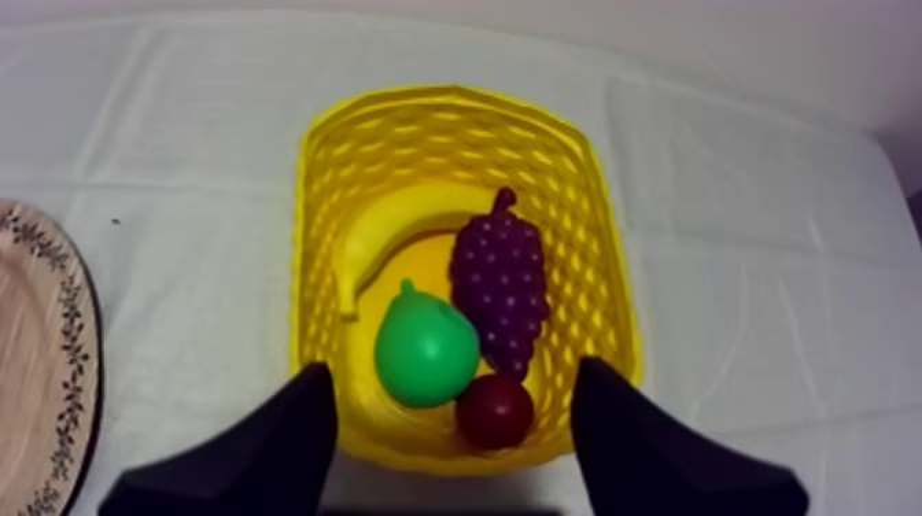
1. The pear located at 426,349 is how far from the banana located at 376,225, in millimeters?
93 mm
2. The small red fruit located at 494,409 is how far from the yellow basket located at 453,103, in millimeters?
187 mm
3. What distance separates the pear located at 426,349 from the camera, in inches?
11 in
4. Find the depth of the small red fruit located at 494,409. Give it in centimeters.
30 cm
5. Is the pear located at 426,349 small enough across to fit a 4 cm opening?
no
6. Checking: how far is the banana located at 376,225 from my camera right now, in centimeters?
34 cm
